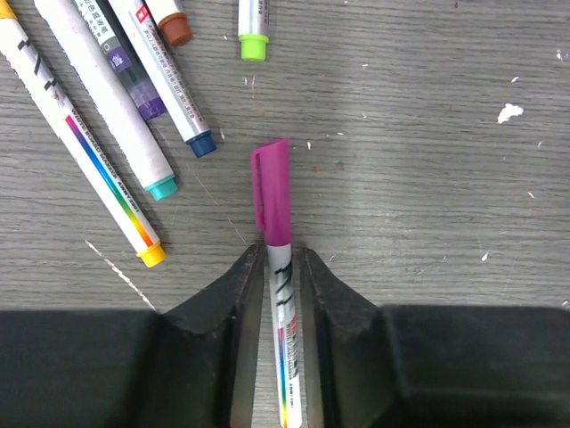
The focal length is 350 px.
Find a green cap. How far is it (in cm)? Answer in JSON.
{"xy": [254, 44], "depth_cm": 12.3}
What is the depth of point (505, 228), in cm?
15.4
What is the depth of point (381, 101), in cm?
13.8
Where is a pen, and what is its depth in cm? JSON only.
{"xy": [54, 104], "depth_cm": 12.5}
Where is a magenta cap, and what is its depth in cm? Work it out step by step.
Pixel: (270, 160)
Endpoints: (269, 142), (273, 246)
Size in the image = sqrt((273 - 269)^2 + (246 - 142)^2) = 104 px
Physical size ≈ 4.1 cm
Distance from the camera = focal length * physical size / size in the image = 350 * 4.1 / 104 = 13.8 cm
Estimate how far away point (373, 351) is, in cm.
3.7
